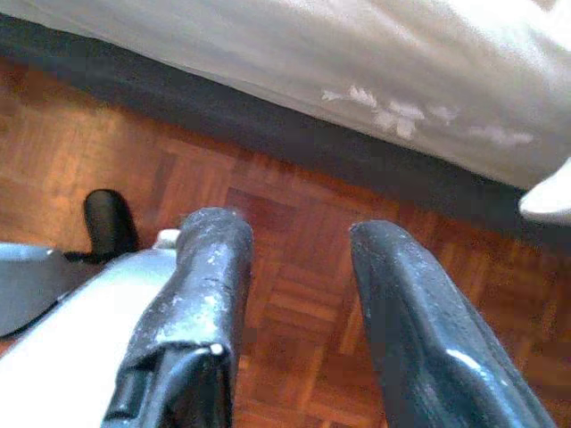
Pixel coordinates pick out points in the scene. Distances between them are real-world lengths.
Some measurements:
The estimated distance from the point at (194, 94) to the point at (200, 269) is 35.6 cm.
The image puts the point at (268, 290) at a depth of 69.9 cm.
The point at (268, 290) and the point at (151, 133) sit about 36.8 cm from each other.
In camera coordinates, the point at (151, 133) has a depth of 64.5 cm.
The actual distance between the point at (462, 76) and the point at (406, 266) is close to 21.2 cm.
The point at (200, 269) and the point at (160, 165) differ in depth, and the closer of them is the point at (200, 269).
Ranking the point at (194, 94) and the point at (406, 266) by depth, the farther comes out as the point at (194, 94).
